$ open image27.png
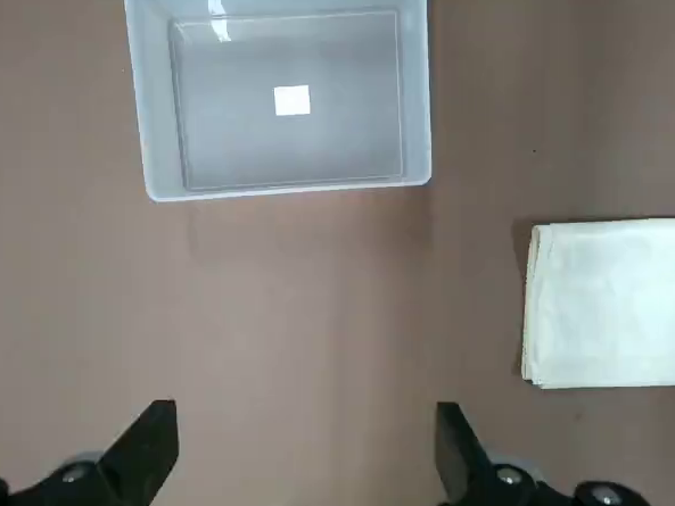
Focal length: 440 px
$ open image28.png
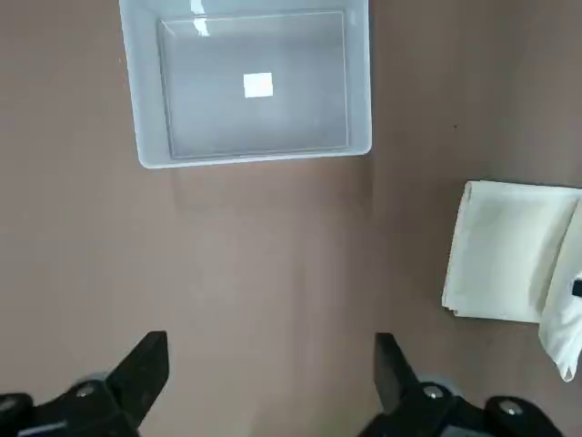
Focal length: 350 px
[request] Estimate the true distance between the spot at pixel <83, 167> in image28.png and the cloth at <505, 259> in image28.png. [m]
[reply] roughly 0.733 m
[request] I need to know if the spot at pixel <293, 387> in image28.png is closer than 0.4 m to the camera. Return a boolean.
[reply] false
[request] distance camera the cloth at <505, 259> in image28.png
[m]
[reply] roughly 0.608 m
